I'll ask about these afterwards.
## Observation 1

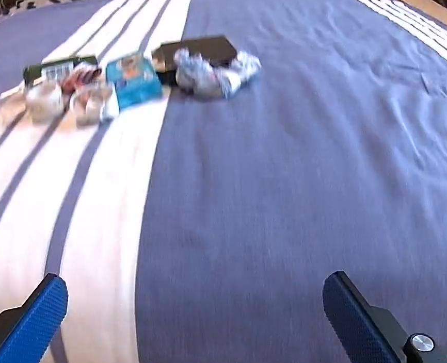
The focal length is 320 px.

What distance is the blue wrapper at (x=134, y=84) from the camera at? 0.249 m
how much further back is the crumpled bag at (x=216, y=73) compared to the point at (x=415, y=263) 0.106 m
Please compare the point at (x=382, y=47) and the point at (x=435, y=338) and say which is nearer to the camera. The point at (x=435, y=338)
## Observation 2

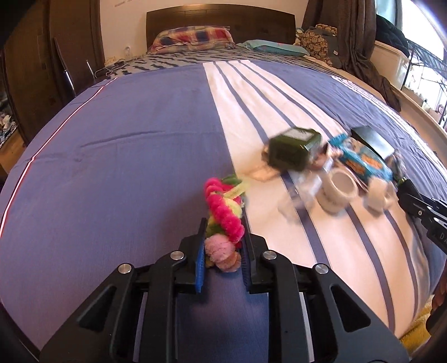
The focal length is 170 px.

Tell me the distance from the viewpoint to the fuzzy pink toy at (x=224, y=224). 0.096 m
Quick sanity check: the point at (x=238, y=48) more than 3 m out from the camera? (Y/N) N
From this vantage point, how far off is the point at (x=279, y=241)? 0.117 m
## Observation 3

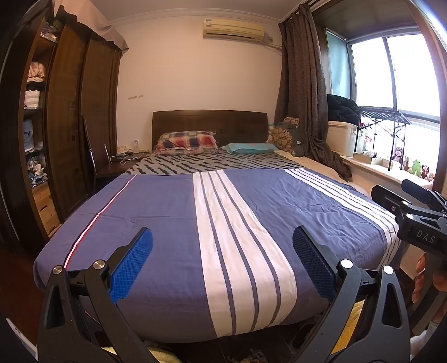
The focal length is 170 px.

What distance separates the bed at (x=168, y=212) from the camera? 0.598 m
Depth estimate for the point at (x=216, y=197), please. 0.741 m
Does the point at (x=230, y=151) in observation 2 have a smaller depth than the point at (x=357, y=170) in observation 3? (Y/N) Y
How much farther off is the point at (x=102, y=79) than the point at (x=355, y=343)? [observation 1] 0.207 m
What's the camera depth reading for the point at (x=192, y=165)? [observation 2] 0.169 m
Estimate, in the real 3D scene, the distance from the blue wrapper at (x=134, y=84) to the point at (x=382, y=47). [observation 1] 0.381 m
